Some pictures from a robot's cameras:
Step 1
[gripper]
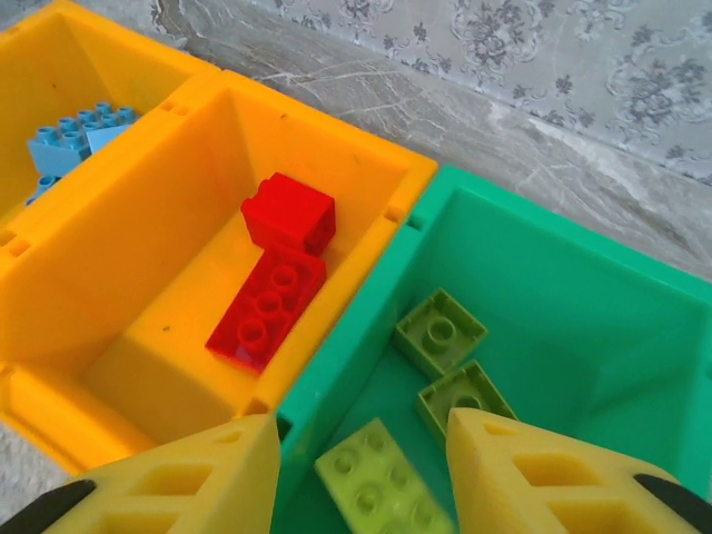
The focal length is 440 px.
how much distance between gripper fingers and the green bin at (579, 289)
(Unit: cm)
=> Distance is 12.6 cm.
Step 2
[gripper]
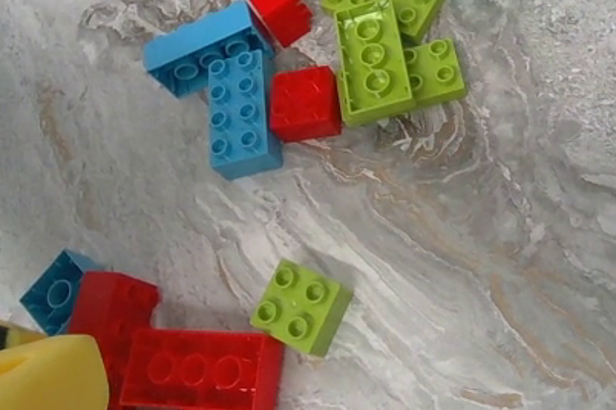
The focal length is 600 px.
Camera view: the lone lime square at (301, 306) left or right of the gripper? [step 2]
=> left
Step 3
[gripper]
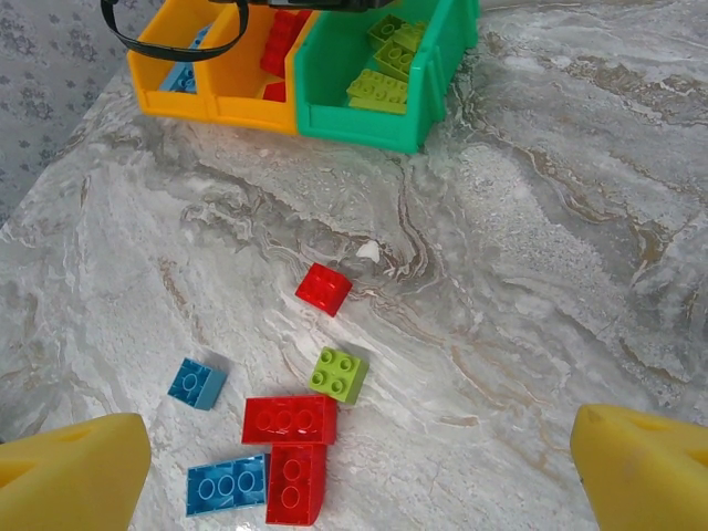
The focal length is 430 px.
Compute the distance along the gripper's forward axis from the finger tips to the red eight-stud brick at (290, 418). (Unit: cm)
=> I'd say 15.7 cm.
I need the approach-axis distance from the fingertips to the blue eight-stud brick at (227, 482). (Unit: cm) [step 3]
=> Looks like 13.9 cm.
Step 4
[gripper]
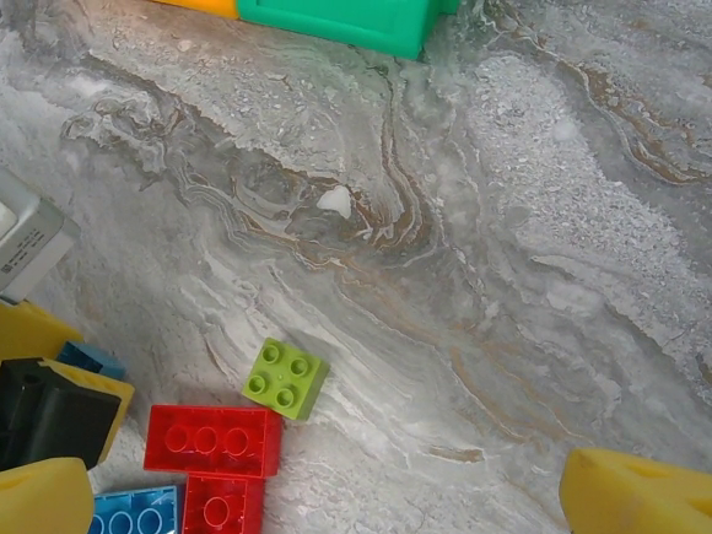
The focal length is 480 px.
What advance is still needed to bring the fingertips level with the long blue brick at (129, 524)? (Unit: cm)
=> The long blue brick at (129, 524): 9.4 cm.
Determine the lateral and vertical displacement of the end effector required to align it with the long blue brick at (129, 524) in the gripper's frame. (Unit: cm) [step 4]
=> You'd go 9.4 cm to the left and 12.9 cm down.
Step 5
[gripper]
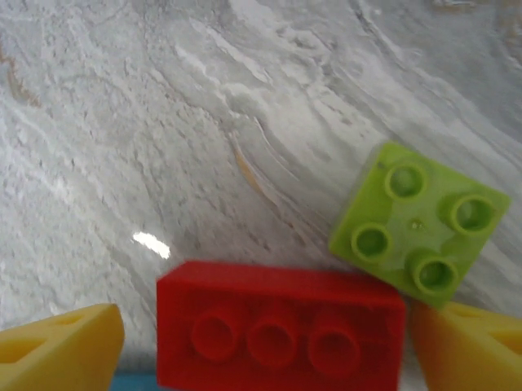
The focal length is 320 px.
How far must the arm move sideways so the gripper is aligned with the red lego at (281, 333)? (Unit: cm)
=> Should be 0.4 cm to the right.
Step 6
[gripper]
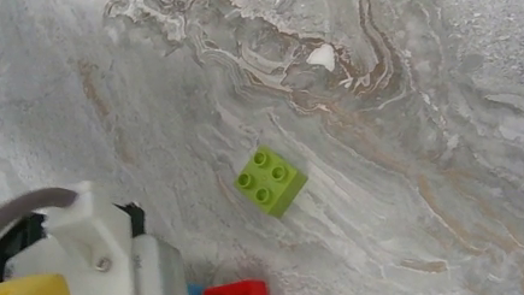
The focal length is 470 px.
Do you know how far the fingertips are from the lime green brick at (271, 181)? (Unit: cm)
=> approx 19.2 cm
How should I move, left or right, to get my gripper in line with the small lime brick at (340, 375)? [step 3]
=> Looks like left.
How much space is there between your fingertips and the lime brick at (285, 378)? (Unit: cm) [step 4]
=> 14.2 cm in a straight line.
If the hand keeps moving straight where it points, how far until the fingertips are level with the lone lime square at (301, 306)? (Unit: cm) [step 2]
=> 13.1 cm forward.
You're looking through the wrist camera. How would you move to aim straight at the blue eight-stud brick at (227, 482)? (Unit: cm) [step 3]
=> The offset is 9.1 cm to the left and 19.5 cm down.
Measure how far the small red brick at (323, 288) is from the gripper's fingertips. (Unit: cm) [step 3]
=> I'd put it at 24.5 cm.
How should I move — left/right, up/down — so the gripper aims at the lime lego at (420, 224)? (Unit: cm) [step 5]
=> Jog 3.7 cm to the right and 3.3 cm up.
